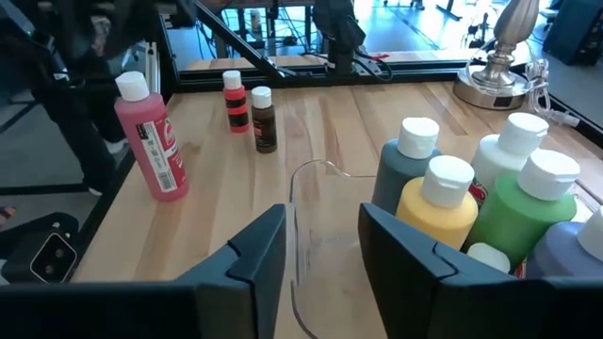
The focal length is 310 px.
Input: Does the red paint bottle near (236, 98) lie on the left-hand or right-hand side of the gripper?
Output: Left
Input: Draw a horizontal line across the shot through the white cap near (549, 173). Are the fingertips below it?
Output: Yes
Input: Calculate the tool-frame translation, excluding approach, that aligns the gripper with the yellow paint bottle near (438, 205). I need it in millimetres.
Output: 77 mm right / 37 mm down
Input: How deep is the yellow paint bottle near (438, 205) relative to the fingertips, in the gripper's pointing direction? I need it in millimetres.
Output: Roughly 78 mm
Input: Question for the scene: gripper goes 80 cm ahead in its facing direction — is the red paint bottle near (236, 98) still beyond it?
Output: No
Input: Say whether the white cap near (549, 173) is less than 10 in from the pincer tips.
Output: Yes
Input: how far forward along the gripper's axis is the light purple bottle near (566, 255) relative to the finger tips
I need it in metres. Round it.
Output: Roughly 0.05 m
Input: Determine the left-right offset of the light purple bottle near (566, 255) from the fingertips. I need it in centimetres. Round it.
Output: 14 cm right
